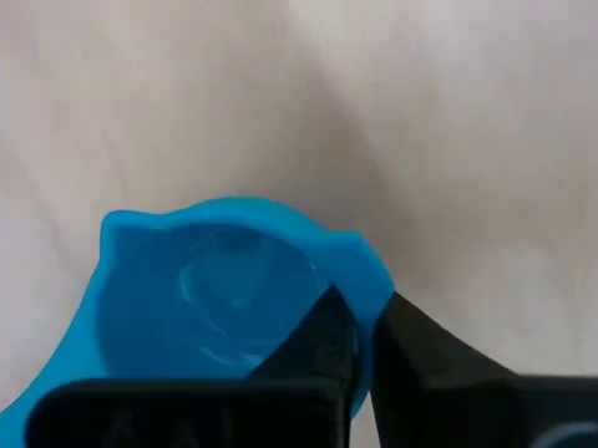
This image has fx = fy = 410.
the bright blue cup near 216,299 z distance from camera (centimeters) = 12.7
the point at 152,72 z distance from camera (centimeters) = 11.8
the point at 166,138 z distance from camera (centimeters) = 12.2
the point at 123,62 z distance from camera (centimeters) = 11.8
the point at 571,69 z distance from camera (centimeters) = 9.8
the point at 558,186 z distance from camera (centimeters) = 10.5
